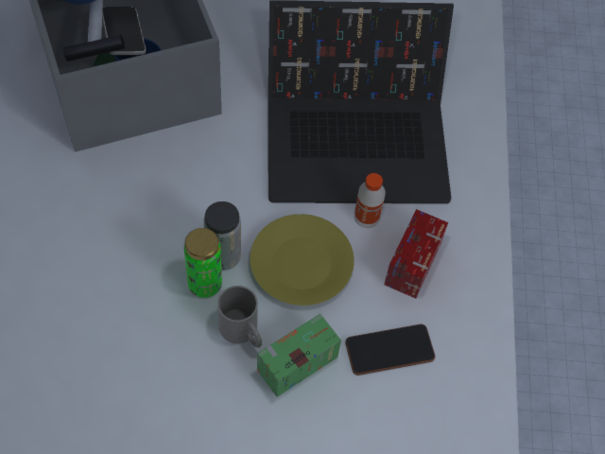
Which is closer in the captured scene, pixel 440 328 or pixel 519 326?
pixel 440 328

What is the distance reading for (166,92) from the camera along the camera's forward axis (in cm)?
187.4

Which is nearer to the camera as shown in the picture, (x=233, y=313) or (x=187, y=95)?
(x=233, y=313)

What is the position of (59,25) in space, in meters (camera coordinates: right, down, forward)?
(-0.513, -0.426, 2.087)

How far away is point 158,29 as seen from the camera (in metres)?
2.094

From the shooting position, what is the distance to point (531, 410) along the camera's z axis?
106.42 inches

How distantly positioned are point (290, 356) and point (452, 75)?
0.758 metres

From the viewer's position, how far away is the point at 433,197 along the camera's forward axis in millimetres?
1902

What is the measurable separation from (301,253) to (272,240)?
0.057 metres

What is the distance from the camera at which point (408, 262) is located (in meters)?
1.748

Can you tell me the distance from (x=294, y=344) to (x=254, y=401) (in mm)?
123

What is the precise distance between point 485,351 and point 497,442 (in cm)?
16.6

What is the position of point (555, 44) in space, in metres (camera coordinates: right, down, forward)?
(0.864, -0.621, 3.381)

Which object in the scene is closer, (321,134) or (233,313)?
(233,313)

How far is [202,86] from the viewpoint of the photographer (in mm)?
1898

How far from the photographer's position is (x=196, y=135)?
6.440 ft

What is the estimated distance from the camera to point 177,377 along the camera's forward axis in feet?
5.583
